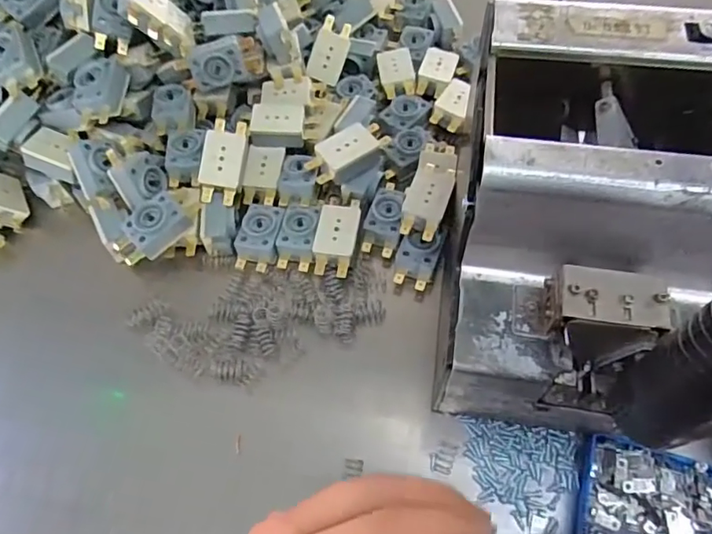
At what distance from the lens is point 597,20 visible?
0.835 ft

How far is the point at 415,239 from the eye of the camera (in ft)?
1.122

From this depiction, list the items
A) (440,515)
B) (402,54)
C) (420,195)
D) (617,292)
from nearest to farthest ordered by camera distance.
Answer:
(440,515) → (617,292) → (420,195) → (402,54)

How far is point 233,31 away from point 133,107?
0.092 m

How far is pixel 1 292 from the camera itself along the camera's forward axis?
0.386 meters

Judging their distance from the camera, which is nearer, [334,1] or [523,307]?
[523,307]

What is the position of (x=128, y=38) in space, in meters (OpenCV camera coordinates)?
(-0.165, -0.166, 0.383)

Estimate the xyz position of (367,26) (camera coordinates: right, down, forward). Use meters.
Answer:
(0.010, -0.204, 0.448)

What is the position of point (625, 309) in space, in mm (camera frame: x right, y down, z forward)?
(113, 18, 223)

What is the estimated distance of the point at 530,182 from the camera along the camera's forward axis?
0.691ft

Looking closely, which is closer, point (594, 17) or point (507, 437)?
point (594, 17)

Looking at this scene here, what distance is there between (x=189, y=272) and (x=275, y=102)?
0.138m

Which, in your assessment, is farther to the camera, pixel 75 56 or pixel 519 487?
pixel 75 56

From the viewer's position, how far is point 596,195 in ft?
0.684

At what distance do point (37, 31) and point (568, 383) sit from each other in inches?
16.64

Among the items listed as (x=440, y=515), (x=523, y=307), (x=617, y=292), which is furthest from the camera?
(x=523, y=307)

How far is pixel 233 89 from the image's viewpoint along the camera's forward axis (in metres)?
0.417

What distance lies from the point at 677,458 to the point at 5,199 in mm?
455

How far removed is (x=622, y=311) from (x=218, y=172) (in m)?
0.258

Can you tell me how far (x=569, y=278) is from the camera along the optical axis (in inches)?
9.03

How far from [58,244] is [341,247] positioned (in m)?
0.218

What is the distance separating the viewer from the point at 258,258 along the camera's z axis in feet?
1.162

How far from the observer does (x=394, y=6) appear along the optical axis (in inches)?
18.39
